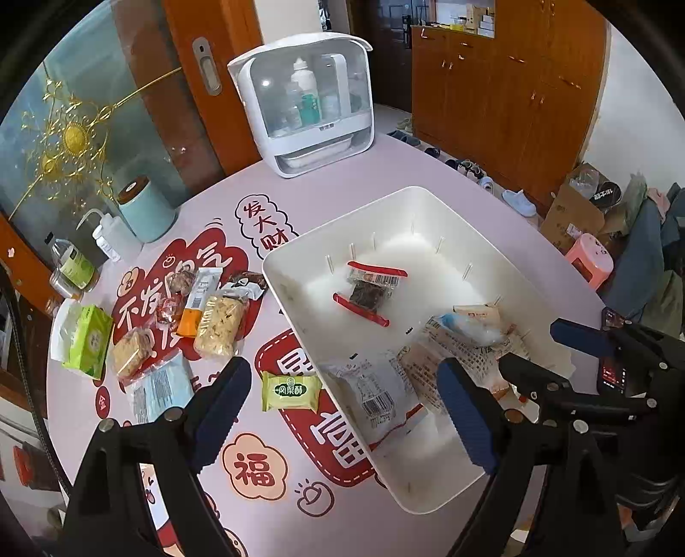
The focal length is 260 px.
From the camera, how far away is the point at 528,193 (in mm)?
1361

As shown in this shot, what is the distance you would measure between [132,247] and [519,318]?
0.742 meters

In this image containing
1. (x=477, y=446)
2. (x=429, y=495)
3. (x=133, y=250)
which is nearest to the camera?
(x=477, y=446)

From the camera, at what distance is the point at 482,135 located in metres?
1.411

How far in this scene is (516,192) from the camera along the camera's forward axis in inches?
57.39

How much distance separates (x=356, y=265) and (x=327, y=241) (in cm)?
6.7

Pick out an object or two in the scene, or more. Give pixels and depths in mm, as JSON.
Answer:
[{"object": "teal canister", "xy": [146, 210], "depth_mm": 433}, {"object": "white bin", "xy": [283, 274], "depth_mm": 332}, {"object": "red-edged dark packet", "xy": [368, 291], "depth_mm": 339}, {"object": "white sterilizer cabinet", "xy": [308, 103], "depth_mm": 433}, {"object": "green pineapple cake packet", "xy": [291, 391], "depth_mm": 282}]

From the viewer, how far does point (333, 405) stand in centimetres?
28.4

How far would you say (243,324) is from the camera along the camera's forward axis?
353mm

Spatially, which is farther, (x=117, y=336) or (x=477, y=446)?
(x=117, y=336)

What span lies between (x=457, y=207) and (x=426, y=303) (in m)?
0.221

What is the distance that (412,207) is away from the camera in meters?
0.364

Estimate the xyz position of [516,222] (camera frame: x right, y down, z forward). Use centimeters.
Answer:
(33.0, -12.8, 40.2)

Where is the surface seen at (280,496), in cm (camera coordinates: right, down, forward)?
(-6.9, 23.5, 22.7)

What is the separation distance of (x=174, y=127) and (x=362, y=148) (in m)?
0.465

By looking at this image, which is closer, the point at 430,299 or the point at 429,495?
the point at 429,495

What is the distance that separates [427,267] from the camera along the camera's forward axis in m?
0.368

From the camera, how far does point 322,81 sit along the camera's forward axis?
1.330 ft
